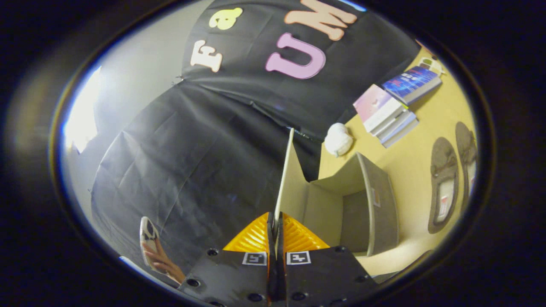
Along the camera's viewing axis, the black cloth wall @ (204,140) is 666 mm out.
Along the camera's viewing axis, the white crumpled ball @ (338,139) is 563 mm out.
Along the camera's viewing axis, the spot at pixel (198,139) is 655 mm out.
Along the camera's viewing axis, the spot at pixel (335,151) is 585 mm out.
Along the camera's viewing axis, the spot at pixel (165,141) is 559 mm out.
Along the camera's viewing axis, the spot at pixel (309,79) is 672 mm out.
